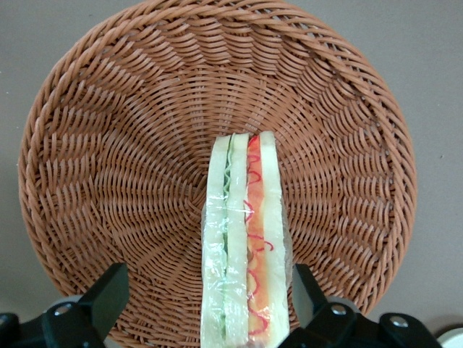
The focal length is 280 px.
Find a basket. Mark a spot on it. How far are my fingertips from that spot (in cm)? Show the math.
Where the fingertips would meet: at (212, 267), depth: about 16.3 cm
Basket: at (108, 145), depth: about 24.4 cm
Ahead = object depth - fingertip depth = 24.4 - 16.3 = 8.1 cm
Right of the fingertips: about -9.7 cm
Down from the fingertips: about -8.1 cm
Distance = sqrt(ahead^2 + right^2 + down^2) = sqrt(8.1^2 + (-9.7)^2 + (-8.1)^2) = 15.0 cm
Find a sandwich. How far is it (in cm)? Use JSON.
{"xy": [242, 246], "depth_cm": 17.3}
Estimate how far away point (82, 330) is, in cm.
8.9
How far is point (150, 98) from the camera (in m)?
0.231
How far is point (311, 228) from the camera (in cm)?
25.0
